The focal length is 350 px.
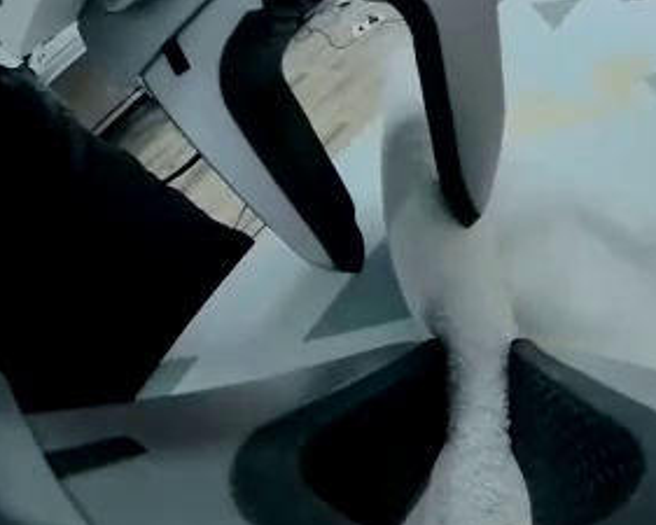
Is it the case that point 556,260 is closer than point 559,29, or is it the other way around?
point 556,260

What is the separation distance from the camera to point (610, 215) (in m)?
0.13

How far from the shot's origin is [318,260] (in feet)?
0.44

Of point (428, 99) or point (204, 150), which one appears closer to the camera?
point (428, 99)

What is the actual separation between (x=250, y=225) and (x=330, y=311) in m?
1.34

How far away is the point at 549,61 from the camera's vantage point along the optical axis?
0.20 meters

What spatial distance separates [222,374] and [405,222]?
5.14 inches

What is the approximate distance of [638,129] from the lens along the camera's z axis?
5.41 inches

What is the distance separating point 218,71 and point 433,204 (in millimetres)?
85

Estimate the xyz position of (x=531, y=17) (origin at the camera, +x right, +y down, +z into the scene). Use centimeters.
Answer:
(16.8, -22.2, 23.1)

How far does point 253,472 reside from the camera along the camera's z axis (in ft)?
0.19

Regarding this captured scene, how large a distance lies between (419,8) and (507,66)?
189mm

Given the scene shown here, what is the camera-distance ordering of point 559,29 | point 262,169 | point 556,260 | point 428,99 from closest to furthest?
1. point 428,99
2. point 262,169
3. point 556,260
4. point 559,29

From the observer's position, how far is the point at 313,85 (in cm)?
179.1

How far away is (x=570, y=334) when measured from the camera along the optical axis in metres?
0.12

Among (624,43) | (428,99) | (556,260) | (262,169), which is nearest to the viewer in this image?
(428,99)

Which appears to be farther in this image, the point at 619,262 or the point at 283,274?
the point at 283,274

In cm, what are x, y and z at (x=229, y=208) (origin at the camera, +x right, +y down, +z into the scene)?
(-42.2, -21.6, 160.1)

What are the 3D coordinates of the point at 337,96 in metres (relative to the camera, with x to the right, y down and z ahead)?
(0.005, -0.783, 1.634)

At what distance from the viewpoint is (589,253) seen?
0.422ft

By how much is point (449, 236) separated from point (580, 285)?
6.5 centimetres

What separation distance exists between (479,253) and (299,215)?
2.55 inches

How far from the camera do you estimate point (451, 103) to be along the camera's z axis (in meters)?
0.09
